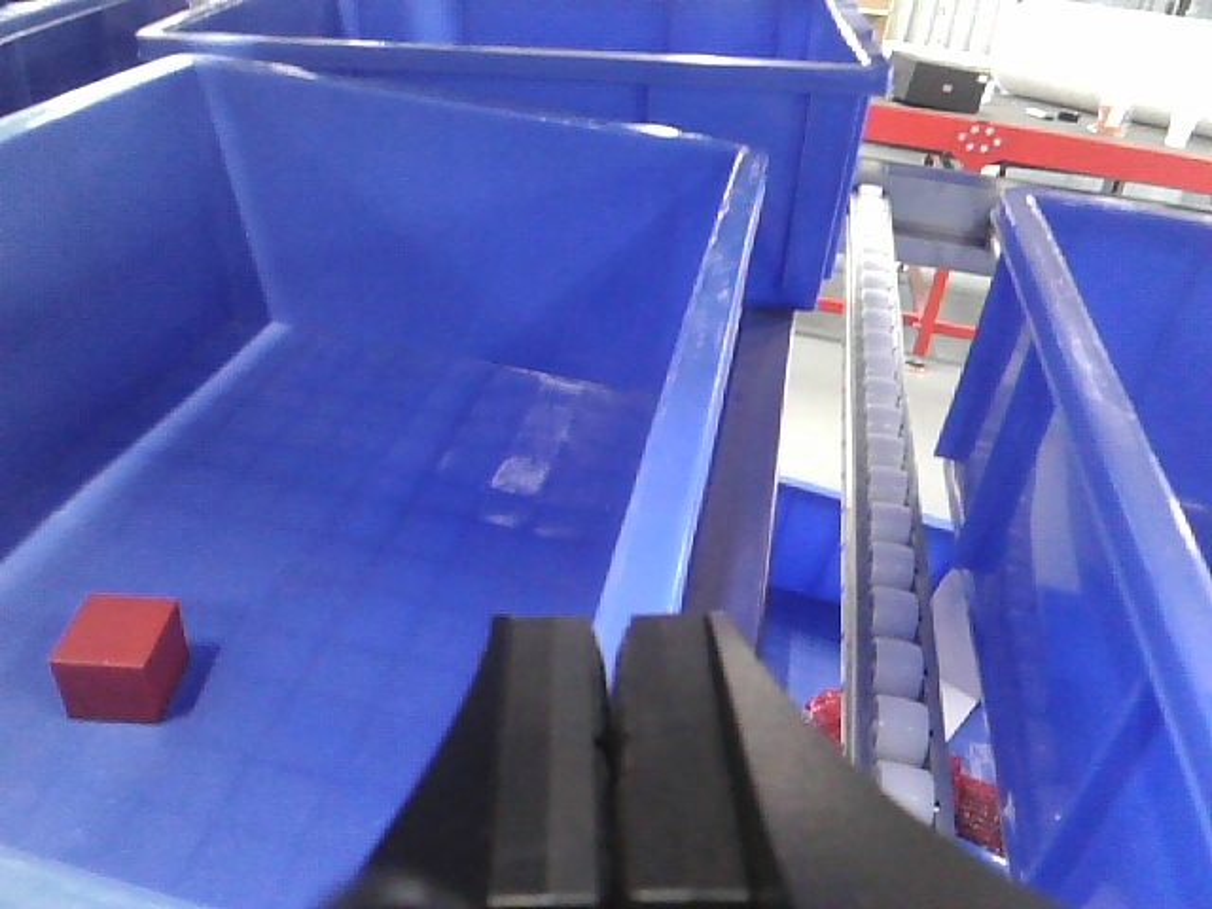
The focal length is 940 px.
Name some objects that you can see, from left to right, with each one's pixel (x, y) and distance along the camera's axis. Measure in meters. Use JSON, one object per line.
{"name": "red cube", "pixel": [122, 658], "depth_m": 0.358}
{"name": "blue plastic bin", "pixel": [358, 377], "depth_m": 0.587}
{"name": "blue plastic bin", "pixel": [790, 80], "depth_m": 0.567}
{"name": "white cylindrical tube", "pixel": [873, 317], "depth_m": 0.741}
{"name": "white cylindrical tube", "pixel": [883, 449], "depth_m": 0.593}
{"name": "white cylindrical tube", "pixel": [883, 391], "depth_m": 0.649}
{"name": "white cylindrical tube", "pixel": [885, 419], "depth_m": 0.621}
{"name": "white cylindrical tube", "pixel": [887, 483], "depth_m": 0.564}
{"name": "white cylindrical tube", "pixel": [891, 523], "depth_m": 0.534}
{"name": "roller conveyor track", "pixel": [892, 724], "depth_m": 0.421}
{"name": "white cylindrical tube", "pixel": [892, 565], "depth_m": 0.503}
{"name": "white cylindrical tube", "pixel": [896, 612], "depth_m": 0.475}
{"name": "white cylindrical tube", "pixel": [898, 663], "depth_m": 0.449}
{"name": "white cylindrical tube", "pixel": [902, 726], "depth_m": 0.421}
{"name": "white cylindrical tube", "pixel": [911, 788], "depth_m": 0.396}
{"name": "blue plastic bin", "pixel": [1076, 436], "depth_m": 0.315}

